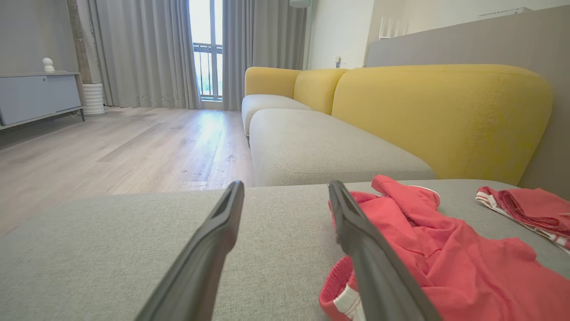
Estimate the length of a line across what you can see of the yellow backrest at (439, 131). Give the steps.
Actual size ≈ 40.8 cm
Endpoints: (436, 174), (445, 65)
Apparent size = √((445 − 436)² + (174 − 65)²) = 109 px
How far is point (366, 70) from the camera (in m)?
1.30
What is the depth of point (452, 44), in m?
1.00
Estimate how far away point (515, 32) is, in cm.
75.0
